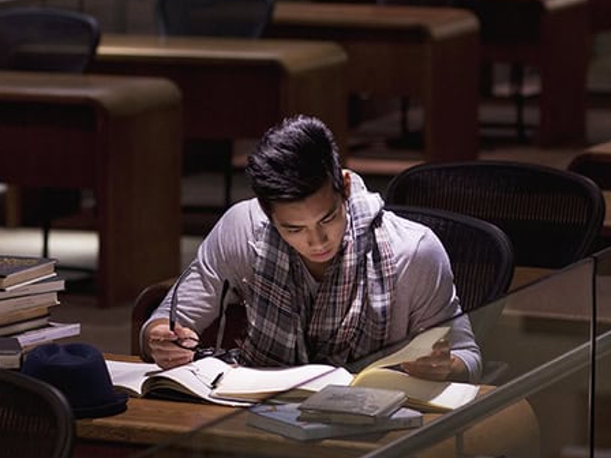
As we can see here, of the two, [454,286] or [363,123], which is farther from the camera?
[363,123]

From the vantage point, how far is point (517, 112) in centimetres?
1838

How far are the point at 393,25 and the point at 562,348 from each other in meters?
11.0

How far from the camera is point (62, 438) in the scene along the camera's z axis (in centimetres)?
474

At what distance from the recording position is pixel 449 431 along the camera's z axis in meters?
3.97

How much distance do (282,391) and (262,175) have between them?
1058mm

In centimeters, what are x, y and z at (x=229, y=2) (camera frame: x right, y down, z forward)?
(-35, -105, 1516)

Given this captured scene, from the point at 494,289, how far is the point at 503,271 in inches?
1.7

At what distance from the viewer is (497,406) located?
416cm

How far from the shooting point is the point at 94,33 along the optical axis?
12774 mm

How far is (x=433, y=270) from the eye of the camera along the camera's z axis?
243 inches

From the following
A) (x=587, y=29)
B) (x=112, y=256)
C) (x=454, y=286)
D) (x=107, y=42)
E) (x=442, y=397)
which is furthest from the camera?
(x=587, y=29)

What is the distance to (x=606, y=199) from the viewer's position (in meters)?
8.94

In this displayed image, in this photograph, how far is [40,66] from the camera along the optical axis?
12.9 m

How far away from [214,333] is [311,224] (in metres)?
0.58

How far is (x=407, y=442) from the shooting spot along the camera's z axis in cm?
385

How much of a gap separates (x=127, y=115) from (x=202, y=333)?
17.5ft

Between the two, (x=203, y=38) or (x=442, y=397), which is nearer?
(x=442, y=397)

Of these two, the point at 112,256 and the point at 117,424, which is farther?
the point at 112,256

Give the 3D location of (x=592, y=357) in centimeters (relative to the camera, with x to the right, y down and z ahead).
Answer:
(40, 18, 462)

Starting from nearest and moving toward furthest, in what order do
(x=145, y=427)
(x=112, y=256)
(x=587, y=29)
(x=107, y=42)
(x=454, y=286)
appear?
(x=145, y=427), (x=454, y=286), (x=112, y=256), (x=107, y=42), (x=587, y=29)

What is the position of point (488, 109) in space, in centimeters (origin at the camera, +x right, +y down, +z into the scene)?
(112, -73, 2012)

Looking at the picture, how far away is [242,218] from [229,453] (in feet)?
9.57
